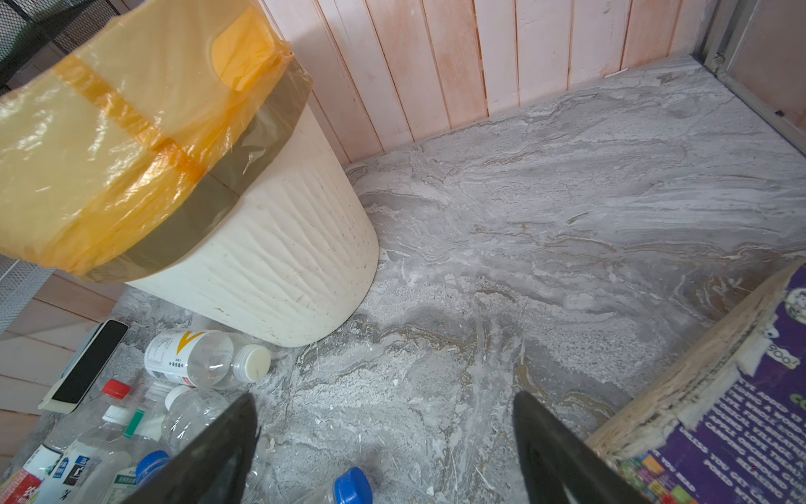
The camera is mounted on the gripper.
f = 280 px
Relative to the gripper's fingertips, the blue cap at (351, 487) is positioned 2.3 cm to the left, 17.3 cm down and 5.8 cm forward.
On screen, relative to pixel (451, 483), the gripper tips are higher.
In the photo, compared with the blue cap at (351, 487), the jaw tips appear higher.
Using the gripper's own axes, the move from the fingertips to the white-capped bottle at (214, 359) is 20.2 cm to the left, 18.3 cm down and 19.0 cm forward.
